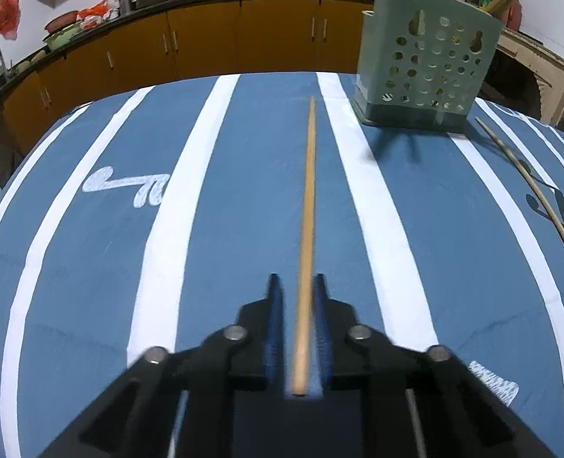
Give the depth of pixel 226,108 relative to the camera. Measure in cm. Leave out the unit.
24.5
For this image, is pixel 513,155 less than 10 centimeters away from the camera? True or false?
False.
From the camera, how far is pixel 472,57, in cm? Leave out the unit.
15.1
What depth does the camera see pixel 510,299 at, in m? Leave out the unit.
0.113
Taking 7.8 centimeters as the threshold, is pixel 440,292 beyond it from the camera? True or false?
True.
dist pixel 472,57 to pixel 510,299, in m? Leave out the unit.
0.209
